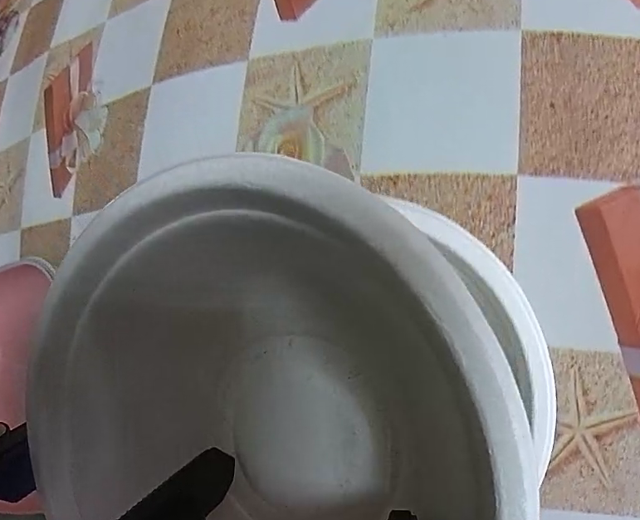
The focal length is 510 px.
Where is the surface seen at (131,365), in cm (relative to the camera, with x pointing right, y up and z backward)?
(-5.5, -2.7, -13.9)

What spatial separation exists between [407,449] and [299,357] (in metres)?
0.039

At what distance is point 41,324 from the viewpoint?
12.2 centimetres

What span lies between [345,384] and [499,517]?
0.233 ft

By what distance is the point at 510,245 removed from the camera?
7.42 inches

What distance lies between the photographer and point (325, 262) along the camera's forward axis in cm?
11.5

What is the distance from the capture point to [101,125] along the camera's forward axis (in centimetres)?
29.4

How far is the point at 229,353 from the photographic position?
0.145m

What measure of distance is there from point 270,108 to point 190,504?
0.181 m

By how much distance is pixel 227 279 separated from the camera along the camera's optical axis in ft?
0.432

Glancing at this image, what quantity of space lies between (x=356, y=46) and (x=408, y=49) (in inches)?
0.98

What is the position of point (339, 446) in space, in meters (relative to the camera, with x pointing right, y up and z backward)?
(0.004, -0.051, -0.136)

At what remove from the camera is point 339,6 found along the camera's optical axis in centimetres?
23.1

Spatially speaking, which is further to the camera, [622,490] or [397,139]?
[397,139]

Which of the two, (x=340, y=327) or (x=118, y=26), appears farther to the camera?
(x=118, y=26)

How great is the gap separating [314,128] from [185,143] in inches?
2.90

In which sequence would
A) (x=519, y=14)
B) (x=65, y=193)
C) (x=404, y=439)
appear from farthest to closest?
(x=65, y=193)
(x=519, y=14)
(x=404, y=439)

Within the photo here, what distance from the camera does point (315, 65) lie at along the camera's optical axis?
23.3 centimetres

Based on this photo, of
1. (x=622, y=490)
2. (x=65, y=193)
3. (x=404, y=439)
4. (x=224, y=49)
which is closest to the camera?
(x=404, y=439)

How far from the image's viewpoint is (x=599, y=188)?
0.176 meters

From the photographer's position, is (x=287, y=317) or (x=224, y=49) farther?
(x=224, y=49)

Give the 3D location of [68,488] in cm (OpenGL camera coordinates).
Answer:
(-7.7, -5.8, -12.6)

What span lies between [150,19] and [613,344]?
309 mm
